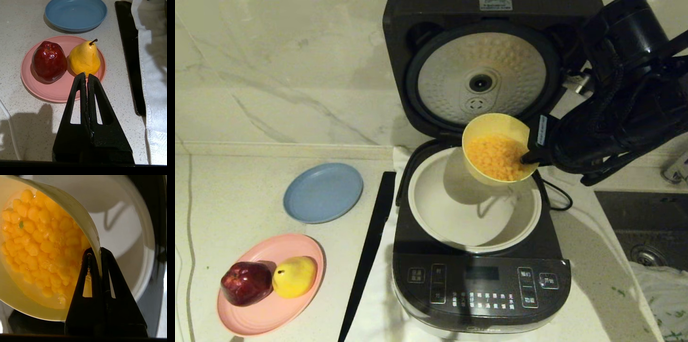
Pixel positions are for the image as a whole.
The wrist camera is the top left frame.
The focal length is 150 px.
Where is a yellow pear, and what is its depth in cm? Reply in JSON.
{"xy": [84, 58], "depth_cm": 27.8}
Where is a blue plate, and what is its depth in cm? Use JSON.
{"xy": [76, 13], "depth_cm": 45.7}
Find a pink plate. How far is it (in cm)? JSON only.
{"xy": [51, 90], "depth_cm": 30.3}
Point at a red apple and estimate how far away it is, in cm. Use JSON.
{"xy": [48, 61], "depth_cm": 26.1}
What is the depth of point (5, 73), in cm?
33.0
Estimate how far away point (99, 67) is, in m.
0.307
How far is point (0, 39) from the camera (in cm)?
38.9
